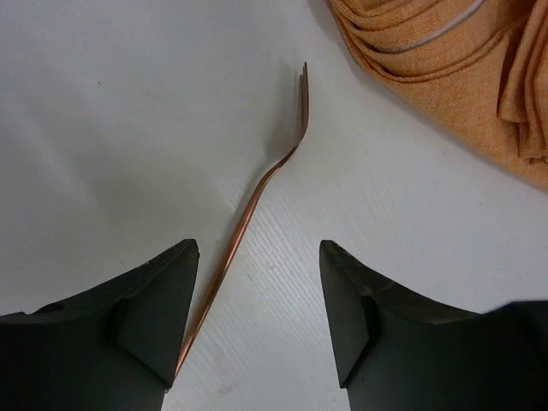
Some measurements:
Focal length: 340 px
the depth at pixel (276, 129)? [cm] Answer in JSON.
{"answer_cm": 21.4}

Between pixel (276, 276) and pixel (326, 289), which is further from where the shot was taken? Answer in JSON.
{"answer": "pixel (276, 276)"}

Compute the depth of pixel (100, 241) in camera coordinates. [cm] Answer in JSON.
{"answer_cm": 18.1}

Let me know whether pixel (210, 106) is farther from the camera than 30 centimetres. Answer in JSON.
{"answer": false}

